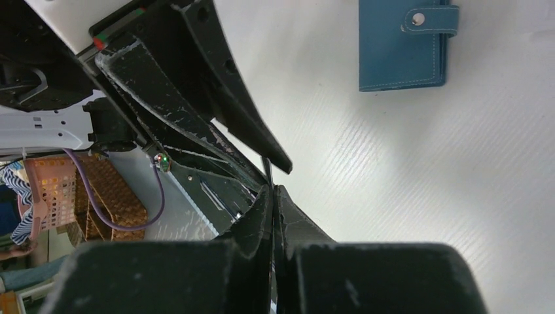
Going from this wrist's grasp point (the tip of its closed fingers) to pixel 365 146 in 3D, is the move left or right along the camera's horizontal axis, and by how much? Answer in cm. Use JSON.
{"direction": "right", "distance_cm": 9.9}

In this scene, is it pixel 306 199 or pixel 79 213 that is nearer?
pixel 306 199

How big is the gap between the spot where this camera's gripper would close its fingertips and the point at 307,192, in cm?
22.4

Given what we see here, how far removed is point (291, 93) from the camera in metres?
0.366

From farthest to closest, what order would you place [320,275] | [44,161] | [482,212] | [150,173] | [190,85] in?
[44,161], [150,173], [482,212], [190,85], [320,275]

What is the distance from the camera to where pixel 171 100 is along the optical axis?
5.99 inches

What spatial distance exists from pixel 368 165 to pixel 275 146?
6.33 inches

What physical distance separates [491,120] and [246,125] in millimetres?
206

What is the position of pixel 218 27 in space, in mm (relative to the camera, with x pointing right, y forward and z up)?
(-32, 159, 74)

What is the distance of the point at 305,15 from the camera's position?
0.339 m

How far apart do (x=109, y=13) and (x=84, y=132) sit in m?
0.367

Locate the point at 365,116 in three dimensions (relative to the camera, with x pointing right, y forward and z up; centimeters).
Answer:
(9.6, 30.5, 4.5)

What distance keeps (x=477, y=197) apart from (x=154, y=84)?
27.0 centimetres

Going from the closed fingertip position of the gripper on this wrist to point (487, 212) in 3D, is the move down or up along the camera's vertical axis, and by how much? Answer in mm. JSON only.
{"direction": "down", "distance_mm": 31}

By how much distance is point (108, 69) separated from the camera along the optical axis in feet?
0.425

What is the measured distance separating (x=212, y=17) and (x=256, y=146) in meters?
0.082

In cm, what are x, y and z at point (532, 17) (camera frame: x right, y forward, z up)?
(19.3, 21.2, 10.6)

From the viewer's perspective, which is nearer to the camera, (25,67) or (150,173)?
(25,67)

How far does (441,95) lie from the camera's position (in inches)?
10.06

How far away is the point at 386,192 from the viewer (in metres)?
0.299

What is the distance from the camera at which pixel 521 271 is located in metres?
0.233

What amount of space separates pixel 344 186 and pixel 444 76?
0.492 feet

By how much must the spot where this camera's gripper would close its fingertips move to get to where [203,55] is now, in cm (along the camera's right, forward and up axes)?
(-3.9, 0.8, 7.4)

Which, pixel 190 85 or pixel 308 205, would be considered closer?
pixel 190 85

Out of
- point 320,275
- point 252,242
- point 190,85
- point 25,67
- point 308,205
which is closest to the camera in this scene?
point 320,275

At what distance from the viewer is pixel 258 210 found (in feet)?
0.341

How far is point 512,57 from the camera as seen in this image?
22.1 centimetres
